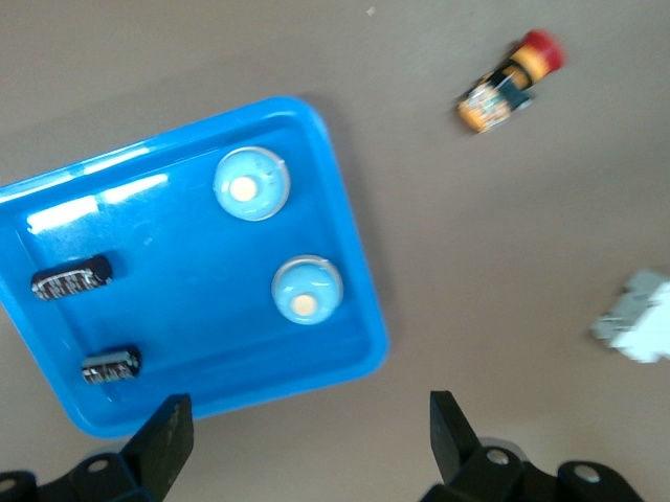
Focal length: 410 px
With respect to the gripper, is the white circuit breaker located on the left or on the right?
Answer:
From what I can see, right.
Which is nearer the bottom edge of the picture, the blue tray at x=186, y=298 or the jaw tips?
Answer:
The jaw tips are nearer the bottom of the picture than the blue tray at x=186, y=298.
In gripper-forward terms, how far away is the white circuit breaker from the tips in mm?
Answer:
Close to 195 mm.
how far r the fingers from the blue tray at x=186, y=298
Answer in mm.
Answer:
Estimated at 271 mm.
